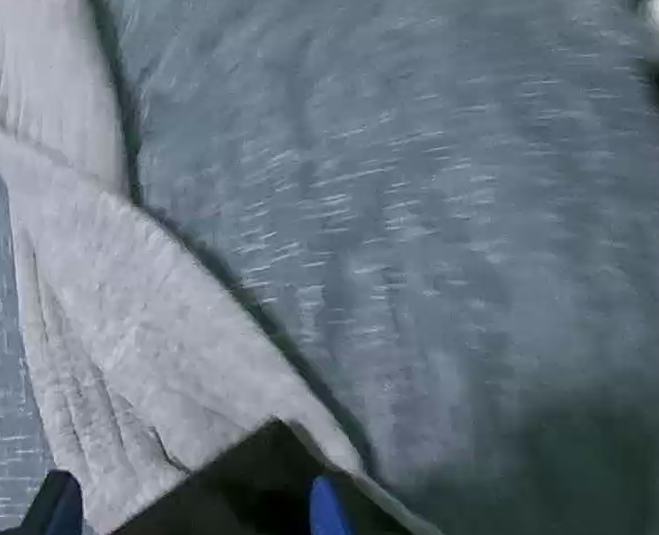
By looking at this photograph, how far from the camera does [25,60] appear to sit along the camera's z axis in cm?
27.1

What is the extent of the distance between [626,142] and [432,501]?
194 mm

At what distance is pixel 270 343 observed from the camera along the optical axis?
0.203 meters

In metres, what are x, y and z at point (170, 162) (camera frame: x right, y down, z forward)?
(-0.077, -0.054, 0.265)

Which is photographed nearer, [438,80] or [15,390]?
[15,390]

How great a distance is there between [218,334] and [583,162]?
0.186m

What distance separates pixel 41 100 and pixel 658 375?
0.318 meters

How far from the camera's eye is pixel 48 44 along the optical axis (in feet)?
0.887

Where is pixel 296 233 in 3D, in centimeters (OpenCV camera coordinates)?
(-1.4, -1.5, 24.2)

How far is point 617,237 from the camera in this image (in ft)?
0.743

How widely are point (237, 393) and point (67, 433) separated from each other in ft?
0.264

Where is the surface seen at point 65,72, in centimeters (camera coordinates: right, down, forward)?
(-13.4, -11.0, 26.1)

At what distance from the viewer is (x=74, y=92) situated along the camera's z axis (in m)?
0.257

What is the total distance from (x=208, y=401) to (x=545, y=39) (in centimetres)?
26.0

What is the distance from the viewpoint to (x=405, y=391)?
0.690 feet

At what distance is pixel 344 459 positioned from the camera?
0.183 metres

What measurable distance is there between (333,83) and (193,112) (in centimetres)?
7.4

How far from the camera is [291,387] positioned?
19.4 cm

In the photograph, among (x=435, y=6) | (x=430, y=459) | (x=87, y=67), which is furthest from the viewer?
(x=435, y=6)

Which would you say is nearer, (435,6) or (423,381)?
(423,381)

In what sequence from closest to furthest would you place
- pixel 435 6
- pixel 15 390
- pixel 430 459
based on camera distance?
pixel 430 459 → pixel 15 390 → pixel 435 6

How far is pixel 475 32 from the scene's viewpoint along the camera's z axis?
0.927 feet

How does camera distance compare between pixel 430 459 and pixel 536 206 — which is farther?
pixel 536 206
